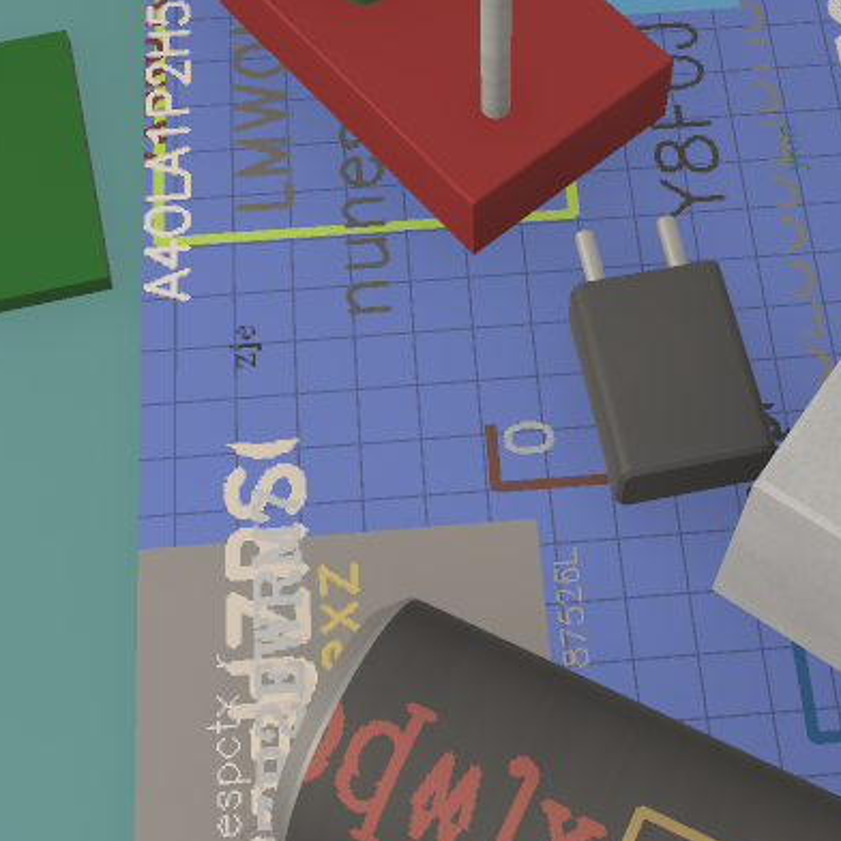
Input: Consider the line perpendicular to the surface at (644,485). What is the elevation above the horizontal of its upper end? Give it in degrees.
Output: 0
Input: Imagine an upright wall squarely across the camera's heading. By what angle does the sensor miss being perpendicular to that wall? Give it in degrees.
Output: 26
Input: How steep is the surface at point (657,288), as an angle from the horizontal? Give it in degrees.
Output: 0
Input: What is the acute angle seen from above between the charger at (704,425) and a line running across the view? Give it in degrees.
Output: 80
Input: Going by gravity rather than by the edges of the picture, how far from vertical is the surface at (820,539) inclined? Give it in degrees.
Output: 1
